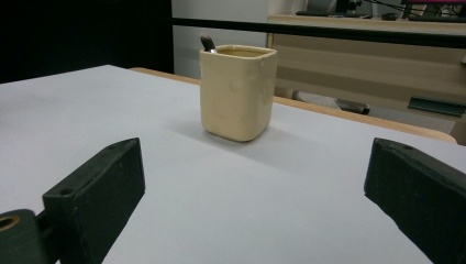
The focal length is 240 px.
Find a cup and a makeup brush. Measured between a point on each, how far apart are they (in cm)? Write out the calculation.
Cup: at (239, 68), depth ≈ 26.0 cm
Makeup brush: at (206, 40), depth ≈ 29.2 cm
Difference in the image plane ≈ 5.9 cm
Depth difference = 29.2 - 26.0 = 3.2 cm
Straight-line distance = sqrt(difference in the image plane^2 + depth difference^2) = sqrt(5.9^2 + 3.2^2) = 6.7 cm
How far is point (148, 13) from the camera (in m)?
1.36
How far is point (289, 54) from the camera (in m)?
1.44
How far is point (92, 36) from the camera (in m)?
1.12
